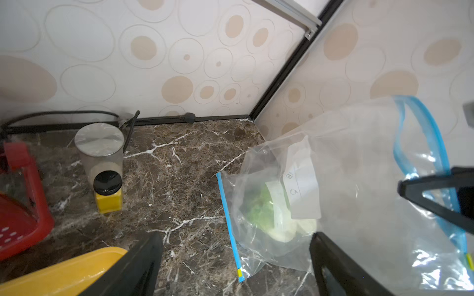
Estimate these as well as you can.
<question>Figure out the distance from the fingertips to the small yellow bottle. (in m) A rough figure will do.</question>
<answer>0.32 metres</answer>
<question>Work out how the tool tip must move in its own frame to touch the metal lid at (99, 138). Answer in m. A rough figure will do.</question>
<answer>left: 0.24 metres / down: 0.03 metres / forward: 0.21 metres</answer>
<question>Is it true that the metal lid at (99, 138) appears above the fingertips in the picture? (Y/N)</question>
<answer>Y</answer>
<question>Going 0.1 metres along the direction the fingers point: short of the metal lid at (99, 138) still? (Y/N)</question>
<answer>Y</answer>
